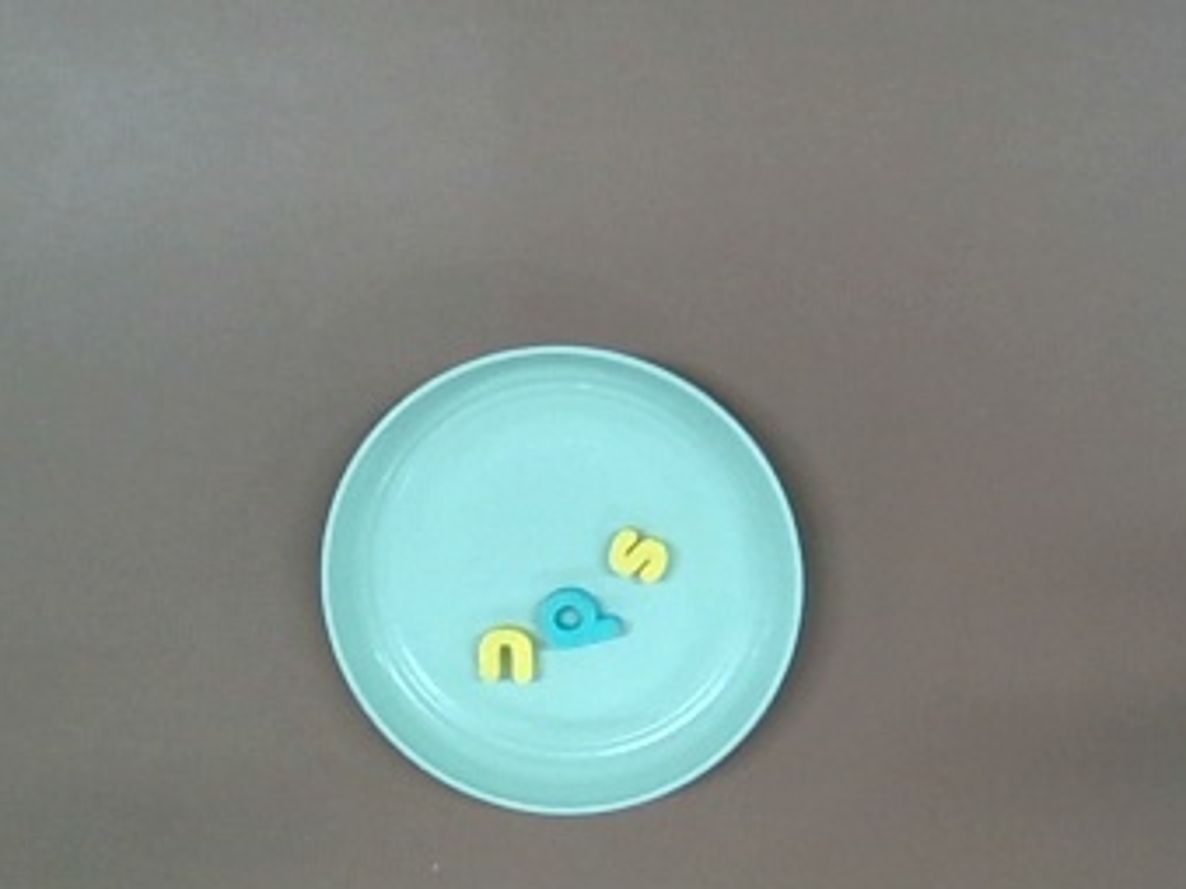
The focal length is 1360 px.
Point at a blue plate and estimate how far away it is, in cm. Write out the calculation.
Position in the image: (488, 495)
Edges: (323, 581), (802, 581)
Size in the image = 802 - 323 = 479 px
Physical size ~ 20.0 cm
Distance = focal length * physical size / size in the image = 1360 * 20.0 / 479 = 56.8 cm
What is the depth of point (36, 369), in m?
0.574
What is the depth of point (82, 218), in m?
0.562
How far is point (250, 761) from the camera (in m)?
0.605
